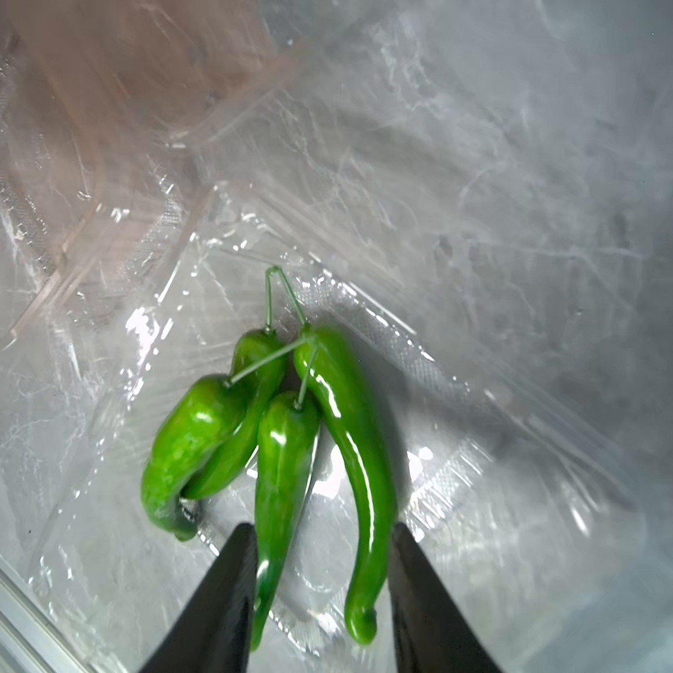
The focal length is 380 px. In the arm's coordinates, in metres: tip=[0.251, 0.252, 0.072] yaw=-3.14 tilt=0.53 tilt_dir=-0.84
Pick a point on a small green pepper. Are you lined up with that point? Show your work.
Small green pepper: pixel (337, 382)
Where the gripper would land: (365, 475)
Offset right in the picture ≈ -0.011 m
Offset up in the picture ≈ 0.030 m
Picture right, in the arm's axes = (cos(yaw), sin(yaw)) = (cos(-3.14), sin(-3.14)) = (-1.000, -0.002)
Picture up, in the arm's axes = (-sin(yaw), cos(yaw)) = (0.002, -1.000)
Move = offset right × picture right + offset up × picture up = -0.011 × (-1.000, -0.002) + 0.030 × (0.002, -1.000) = (0.011, -0.030) m
Goal = tip + move = (0.251, 0.252) + (0.011, -0.030) = (0.262, 0.222) m
Distance to move = √(0.011² + (-0.030)²) = 0.032 m
Lined up (within 0.02 m)? 0.032 ≥ 0.02, so no
